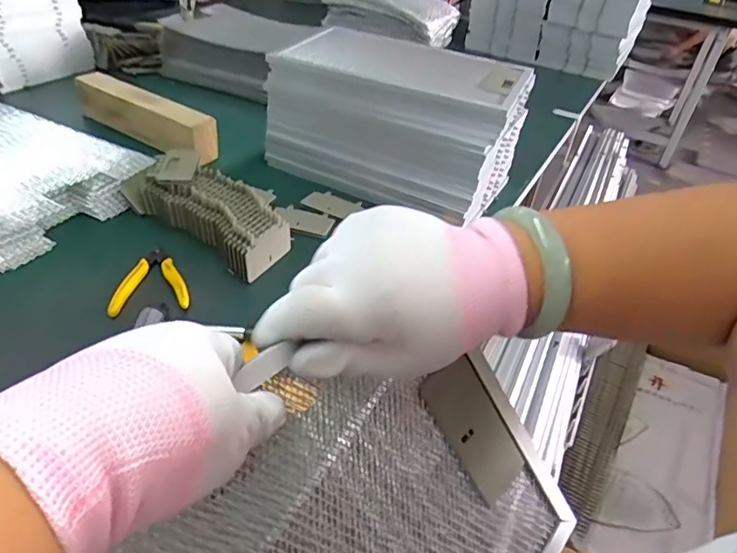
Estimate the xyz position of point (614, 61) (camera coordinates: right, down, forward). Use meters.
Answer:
(0.645, -0.563, 1.398)

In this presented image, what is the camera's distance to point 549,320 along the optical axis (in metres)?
0.280

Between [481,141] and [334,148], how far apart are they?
0.708 feet

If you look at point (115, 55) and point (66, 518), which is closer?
point (66, 518)

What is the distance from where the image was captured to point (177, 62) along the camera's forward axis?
3.655 ft

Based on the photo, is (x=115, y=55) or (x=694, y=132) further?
(x=694, y=132)

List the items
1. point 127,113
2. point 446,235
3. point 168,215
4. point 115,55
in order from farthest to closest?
point 115,55
point 127,113
point 168,215
point 446,235

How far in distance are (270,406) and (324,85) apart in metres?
0.578

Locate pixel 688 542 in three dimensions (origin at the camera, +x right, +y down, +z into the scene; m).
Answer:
(0.445, 0.371, 0.741)

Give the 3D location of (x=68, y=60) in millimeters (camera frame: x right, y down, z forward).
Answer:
(-578, -416, 1028)

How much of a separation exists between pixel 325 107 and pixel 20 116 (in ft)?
1.431

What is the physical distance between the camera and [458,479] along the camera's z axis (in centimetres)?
30.9

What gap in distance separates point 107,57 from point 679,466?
50.46 inches

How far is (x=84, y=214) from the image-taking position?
26.72 inches

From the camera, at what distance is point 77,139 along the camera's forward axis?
71.3 centimetres

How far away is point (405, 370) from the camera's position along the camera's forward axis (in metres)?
0.260

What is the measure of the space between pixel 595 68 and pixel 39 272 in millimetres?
1378

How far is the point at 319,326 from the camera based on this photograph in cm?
25.0

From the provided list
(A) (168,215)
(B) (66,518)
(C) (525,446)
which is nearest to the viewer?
(B) (66,518)

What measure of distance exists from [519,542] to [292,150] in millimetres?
632

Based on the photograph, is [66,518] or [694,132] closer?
[66,518]

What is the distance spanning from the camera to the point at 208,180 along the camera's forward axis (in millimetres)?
692

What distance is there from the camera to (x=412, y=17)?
136.3 centimetres
